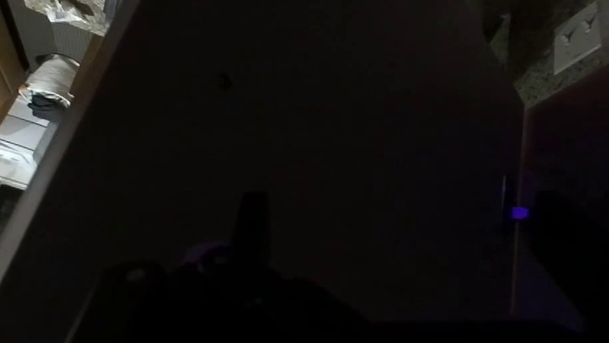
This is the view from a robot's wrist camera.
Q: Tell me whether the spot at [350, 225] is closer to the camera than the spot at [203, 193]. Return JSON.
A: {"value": false}
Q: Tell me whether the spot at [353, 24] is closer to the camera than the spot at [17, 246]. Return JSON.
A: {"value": false}
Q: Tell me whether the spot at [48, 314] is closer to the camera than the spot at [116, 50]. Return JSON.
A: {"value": true}
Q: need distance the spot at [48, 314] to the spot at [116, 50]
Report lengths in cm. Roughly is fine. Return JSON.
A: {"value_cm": 9}
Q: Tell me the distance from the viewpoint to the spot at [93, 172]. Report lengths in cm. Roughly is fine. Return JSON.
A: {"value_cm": 16}
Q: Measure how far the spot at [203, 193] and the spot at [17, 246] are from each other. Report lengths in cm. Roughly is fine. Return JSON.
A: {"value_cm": 7}
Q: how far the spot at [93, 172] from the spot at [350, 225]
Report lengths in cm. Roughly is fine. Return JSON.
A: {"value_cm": 15}
